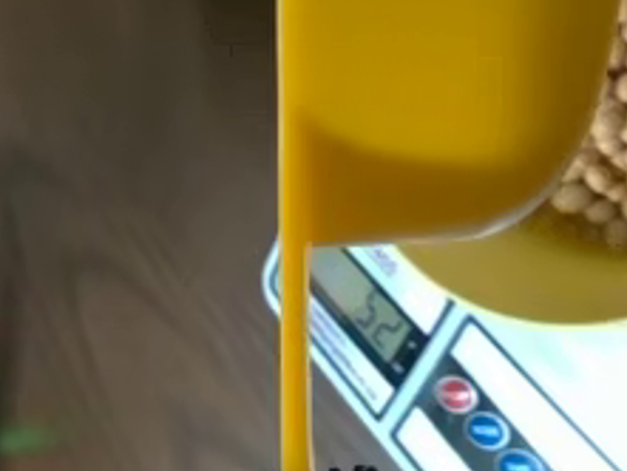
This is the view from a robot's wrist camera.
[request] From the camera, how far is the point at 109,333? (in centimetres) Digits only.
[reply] 43.2
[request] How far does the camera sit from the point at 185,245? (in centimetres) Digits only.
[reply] 39.2
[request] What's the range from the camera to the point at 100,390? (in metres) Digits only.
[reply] 0.438
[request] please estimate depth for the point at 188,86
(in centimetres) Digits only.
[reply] 38.9
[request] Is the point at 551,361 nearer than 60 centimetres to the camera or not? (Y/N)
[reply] Y
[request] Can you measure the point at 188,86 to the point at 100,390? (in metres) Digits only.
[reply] 0.154
